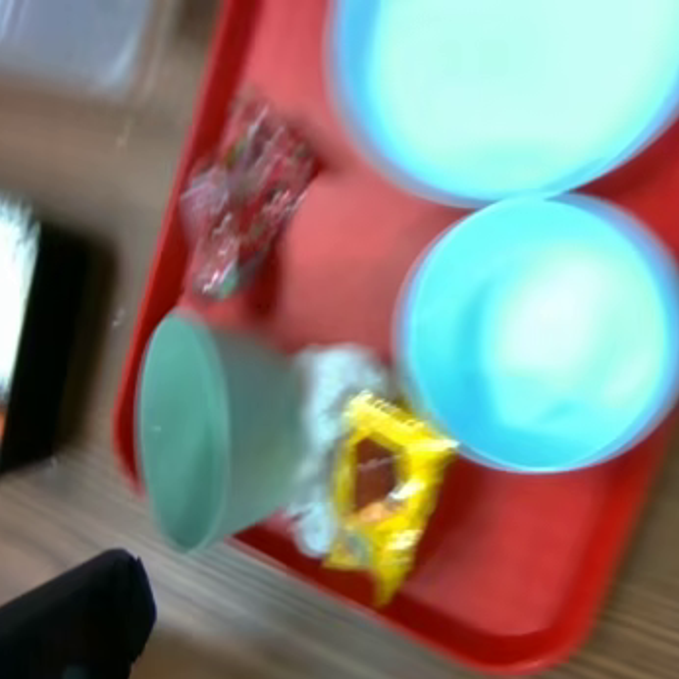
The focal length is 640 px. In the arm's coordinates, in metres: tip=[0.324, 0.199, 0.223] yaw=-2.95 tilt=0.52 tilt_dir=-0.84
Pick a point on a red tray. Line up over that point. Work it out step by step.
Red tray: at (497, 599)
Where the gripper would land: (569, 431)
Offset right in the image ≈ -0.038 m
Offset up in the image ≈ -0.089 m
Image right, in the arm's axes = (cos(yaw), sin(yaw)) = (cos(-2.95), sin(-2.95)) = (-0.982, -0.190)
Image up, in the arm's axes = (-sin(yaw), cos(yaw)) = (0.190, -0.982)
Move = offset right × image right + offset up × image up = -0.038 × (-0.982, -0.190) + (-0.089) × (0.190, -0.982) = (0.020, 0.095) m
Goal = tip + move = (0.324, 0.199) + (0.020, 0.095) = (0.344, 0.294) m
Length of the move = √(0.020² + 0.095²) = 0.097 m
Lined up before the move (within 0.02 m)? 0.097 ≥ 0.02, so no
